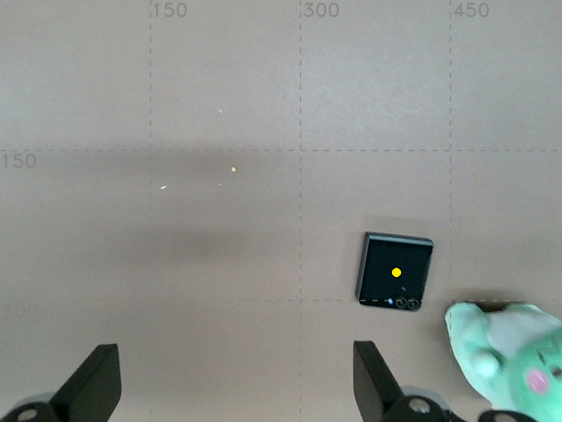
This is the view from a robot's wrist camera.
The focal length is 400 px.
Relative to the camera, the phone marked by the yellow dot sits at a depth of 44 centimeters.
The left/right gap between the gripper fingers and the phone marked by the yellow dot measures 16 centimeters to the right.
